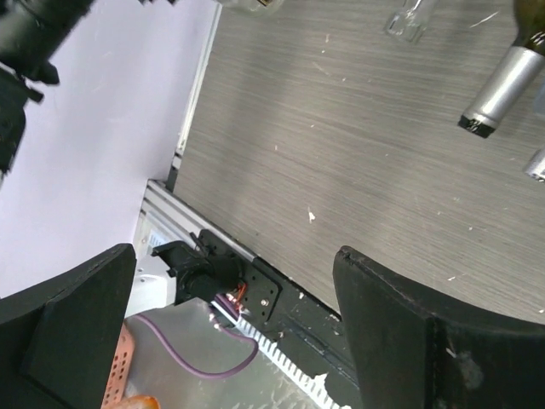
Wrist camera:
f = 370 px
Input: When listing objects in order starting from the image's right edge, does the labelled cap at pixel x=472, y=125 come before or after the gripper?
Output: before
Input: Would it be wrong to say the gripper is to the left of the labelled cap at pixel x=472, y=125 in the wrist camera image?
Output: no
